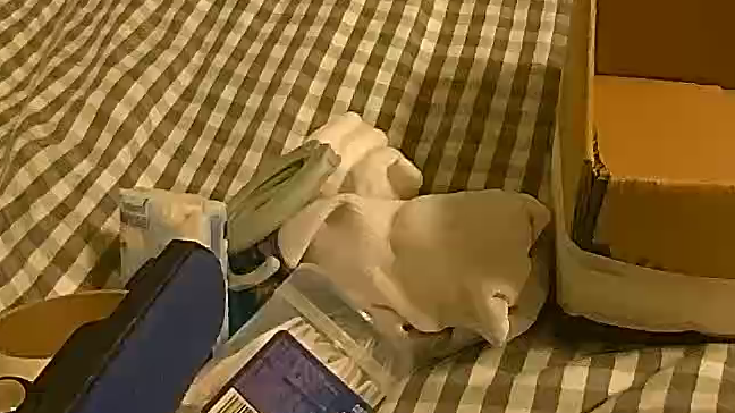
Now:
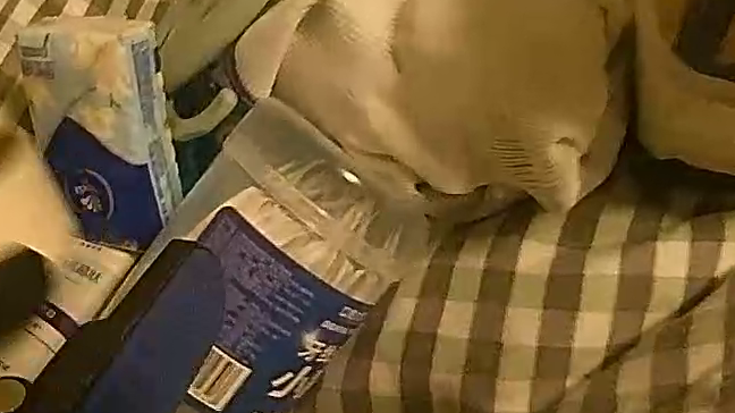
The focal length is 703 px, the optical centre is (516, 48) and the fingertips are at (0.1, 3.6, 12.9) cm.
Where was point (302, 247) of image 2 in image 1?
[332, 360]
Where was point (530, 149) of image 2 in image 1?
[476, 300]
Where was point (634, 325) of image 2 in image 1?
out of view
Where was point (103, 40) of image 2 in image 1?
[191, 209]
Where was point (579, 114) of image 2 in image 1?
[509, 278]
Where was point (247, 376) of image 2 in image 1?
out of view
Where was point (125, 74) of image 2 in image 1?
[204, 234]
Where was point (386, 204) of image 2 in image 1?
[384, 338]
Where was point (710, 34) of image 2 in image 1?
[588, 228]
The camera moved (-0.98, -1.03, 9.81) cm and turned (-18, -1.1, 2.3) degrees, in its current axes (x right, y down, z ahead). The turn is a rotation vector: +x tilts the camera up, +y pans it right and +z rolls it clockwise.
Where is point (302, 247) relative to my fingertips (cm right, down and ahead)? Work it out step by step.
Same point in image 1: (332, 360)
Lens distortion: too large to triangulate
Depth by eye ≈ 16.4 cm
Right of the camera ≈ -5.3 cm
Down from the camera ≈ 5.0 cm
Offset = (right, down, depth) - fingertips = (-5.3, 5.0, 16.4) - (0.1, 3.6, 12.9) = (-5.4, 1.4, 3.5) cm
If I closed now, would that point be between the fingertips? no
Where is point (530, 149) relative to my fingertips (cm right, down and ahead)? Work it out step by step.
Same point in image 1: (476, 300)
Lens distortion: too large to triangulate
Depth by eye ≈ 16.4 cm
Right of the camera = (x - centre x) · depth / focal length = (530 - 516) · 16.4 / 703 = 0.3 cm
Down from the camera = (y - centre y) · depth / focal length = (149 - 48) · 16.4 / 703 = 2.4 cm
Offset = (right, down, depth) - fingertips = (0.3, 2.4, 16.4) - (0.1, 3.6, 12.9) = (0.2, -1.2, 3.5) cm
If I closed now, would that point be between the fingertips? no
